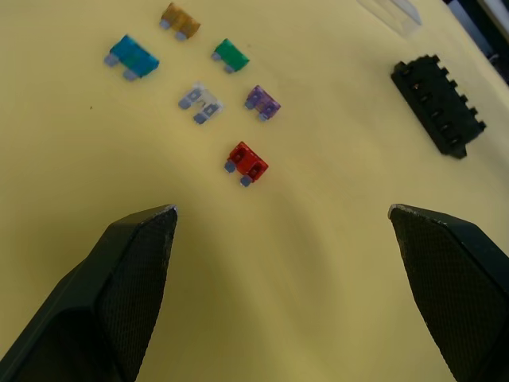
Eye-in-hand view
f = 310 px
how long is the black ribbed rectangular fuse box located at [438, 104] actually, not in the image From one end to the other, the black ribbed rectangular fuse box located at [438, 104] is roughly 9.0 centimetres.
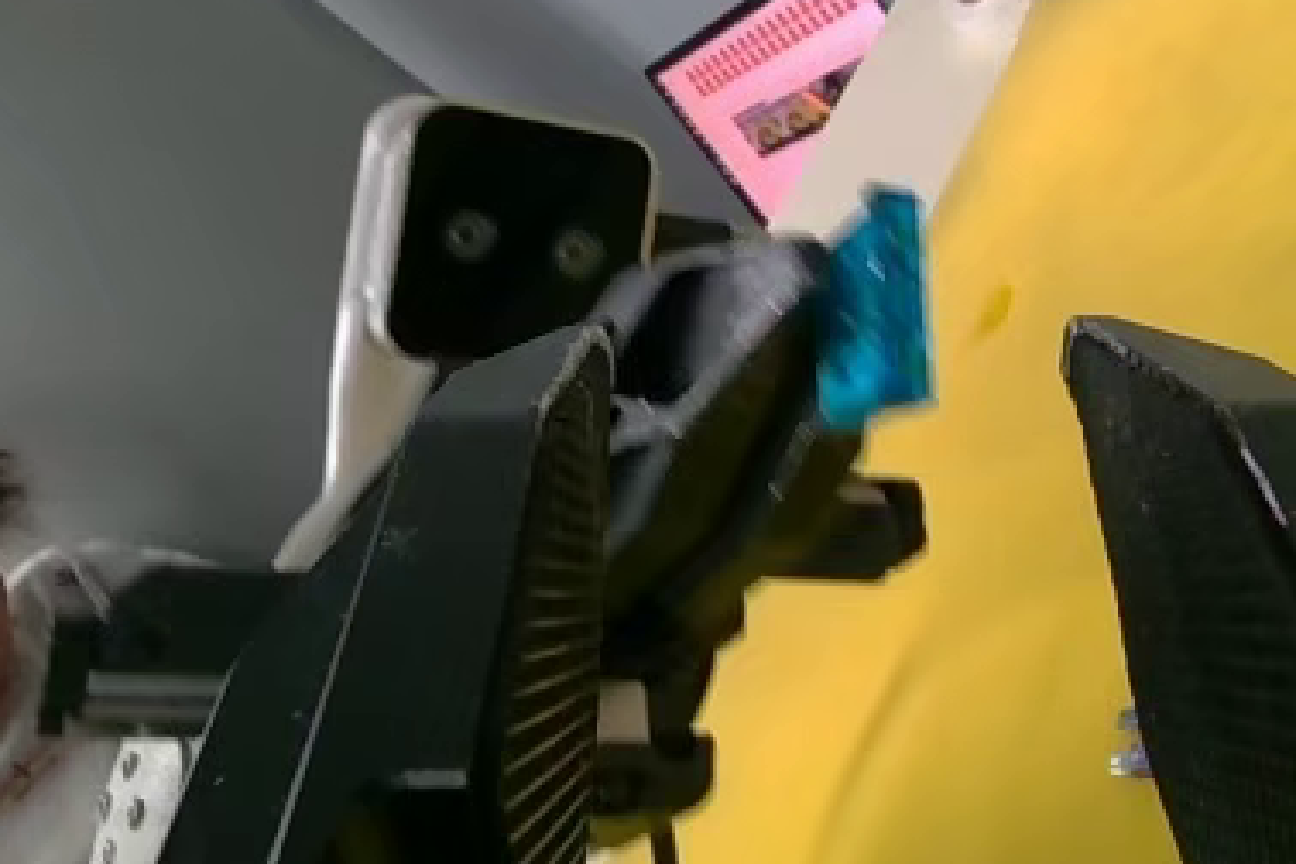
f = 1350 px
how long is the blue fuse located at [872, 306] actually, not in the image From one end to the other, the blue fuse located at [872, 306] is roughly 2.1 centimetres.
